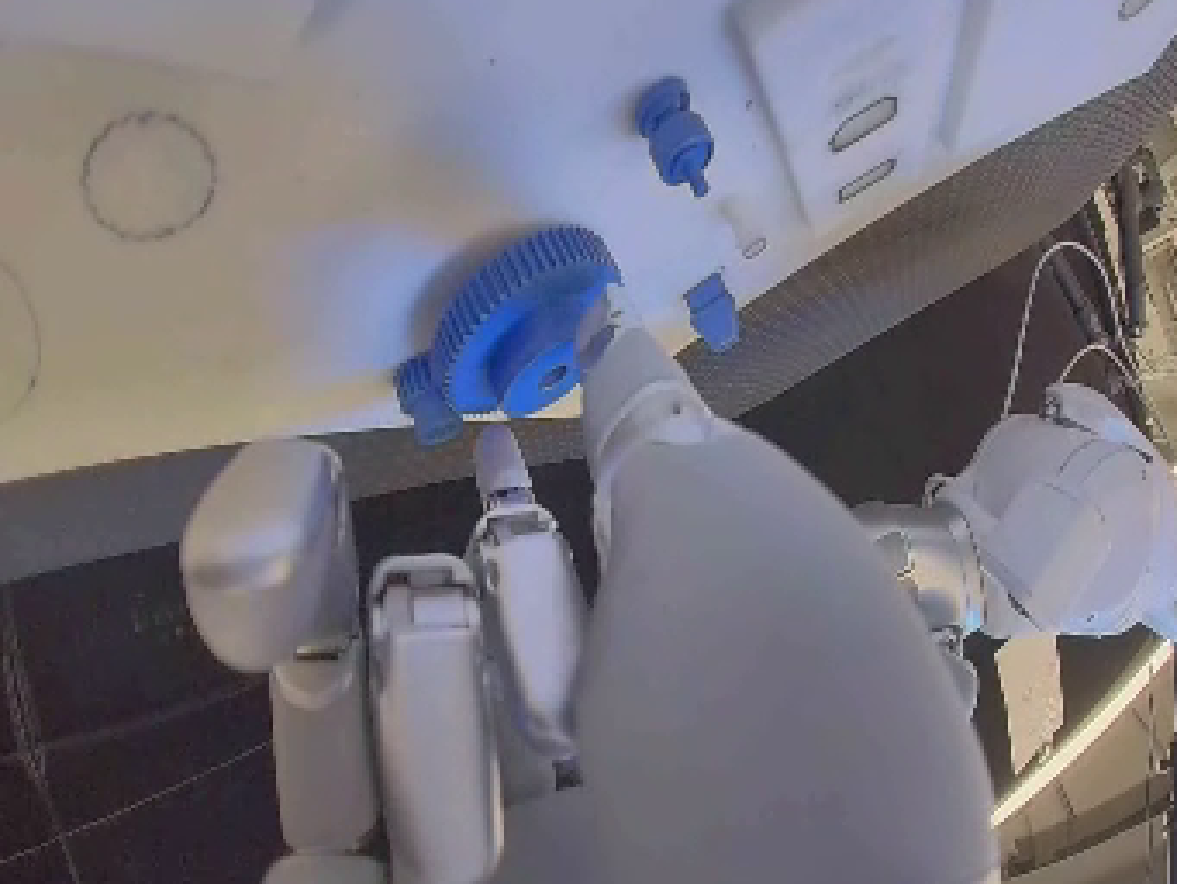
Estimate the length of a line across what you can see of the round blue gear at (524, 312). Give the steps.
Physical size ~ 5.2 cm
Edge pixels: (482, 414), (559, 229)
Apparent size = sqrt((559 - 482)**2 + (414 - 229)**2) = 200 px
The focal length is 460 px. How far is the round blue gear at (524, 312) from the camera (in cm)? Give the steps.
Depth = focal length * physical size / apparent size = 460 * 5.2 / 200 = 12.0 cm
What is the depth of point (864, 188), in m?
0.15
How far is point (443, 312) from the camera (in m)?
0.13
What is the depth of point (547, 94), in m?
0.08
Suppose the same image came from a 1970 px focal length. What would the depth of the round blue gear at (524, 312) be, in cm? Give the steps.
Depth = focal length * physical size / apparent size = 1970 * 5.2 / 200 = 51.2 cm
